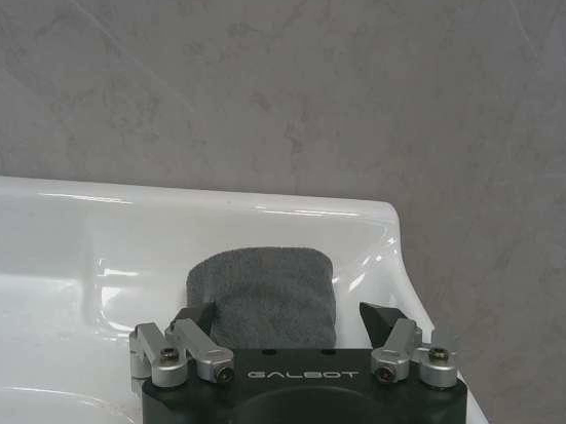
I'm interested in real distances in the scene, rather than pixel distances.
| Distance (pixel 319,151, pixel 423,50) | 4 inches. |
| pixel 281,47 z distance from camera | 10 inches. |
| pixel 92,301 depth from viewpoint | 10 inches. |
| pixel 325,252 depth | 11 inches. |
